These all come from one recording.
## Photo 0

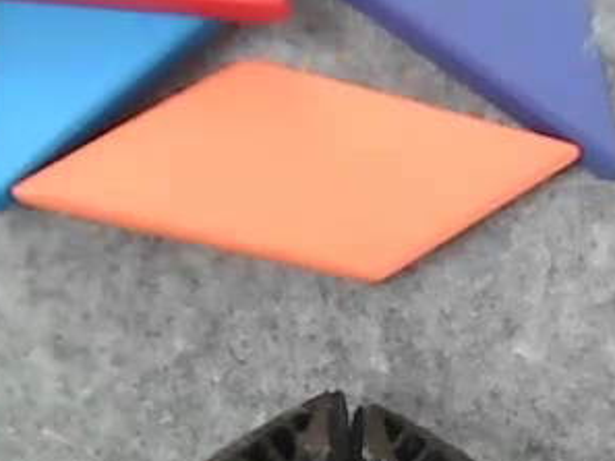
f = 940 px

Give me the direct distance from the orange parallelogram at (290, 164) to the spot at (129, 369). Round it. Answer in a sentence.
A straight line from the orange parallelogram at (290, 164) to the spot at (129, 369) would be 4 cm long.
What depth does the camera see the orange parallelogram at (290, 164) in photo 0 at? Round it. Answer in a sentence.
The orange parallelogram at (290, 164) in photo 0 sits 13 cm from the camera.
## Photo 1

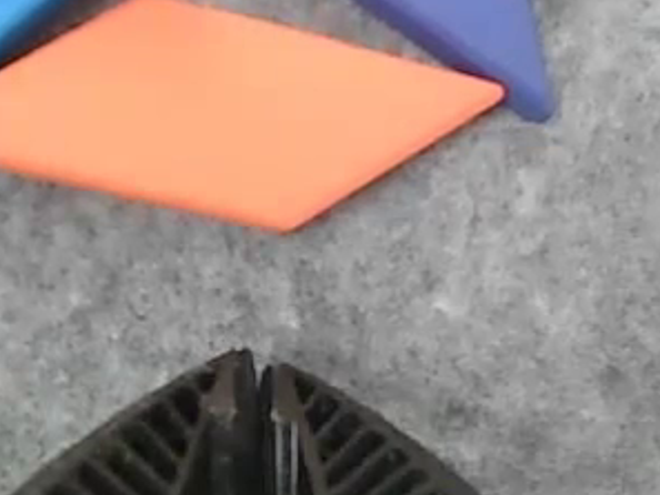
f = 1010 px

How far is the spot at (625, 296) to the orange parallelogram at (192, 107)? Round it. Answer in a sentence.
Measured in 3D, the distance from the spot at (625, 296) to the orange parallelogram at (192, 107) is 7 cm.
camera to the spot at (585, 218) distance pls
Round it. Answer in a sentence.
The photo places the spot at (585, 218) at a depth of 15 cm.
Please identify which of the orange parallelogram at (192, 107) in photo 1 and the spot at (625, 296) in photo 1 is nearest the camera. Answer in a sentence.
Between the orange parallelogram at (192, 107) in photo 1 and the spot at (625, 296) in photo 1, the one that comes first in depth is the orange parallelogram at (192, 107) in photo 1.
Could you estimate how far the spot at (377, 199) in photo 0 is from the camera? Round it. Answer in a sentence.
The estimated depth of the spot at (377, 199) in photo 0 from the camera is 13 cm.
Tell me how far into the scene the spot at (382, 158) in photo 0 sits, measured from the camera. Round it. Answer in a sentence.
The camera is separated from the spot at (382, 158) in photo 0 by 13 cm.
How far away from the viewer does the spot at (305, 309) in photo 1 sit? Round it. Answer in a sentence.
The spot at (305, 309) in photo 1 has a depth from the camera of 14 cm.
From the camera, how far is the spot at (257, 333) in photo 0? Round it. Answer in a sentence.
The camera sees the spot at (257, 333) in photo 0 at a depth of 14 cm.
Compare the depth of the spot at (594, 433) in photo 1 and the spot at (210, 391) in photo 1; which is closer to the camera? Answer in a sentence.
In the comparison between the spot at (594, 433) in photo 1 and the spot at (210, 391) in photo 1, the closer to the camera is the spot at (210, 391) in photo 1.
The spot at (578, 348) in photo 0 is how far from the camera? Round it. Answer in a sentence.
The camera depth at the spot at (578, 348) in photo 0 is 14 cm.
